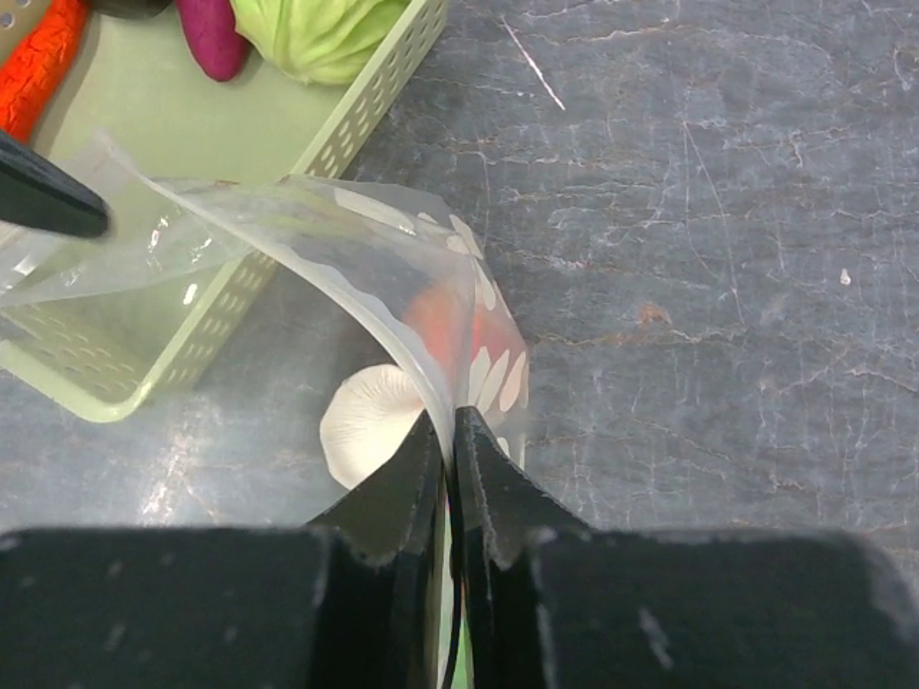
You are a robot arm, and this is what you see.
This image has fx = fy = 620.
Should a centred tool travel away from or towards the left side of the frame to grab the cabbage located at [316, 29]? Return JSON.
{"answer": "towards"}
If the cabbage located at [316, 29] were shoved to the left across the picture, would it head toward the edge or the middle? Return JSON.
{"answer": "the edge"}
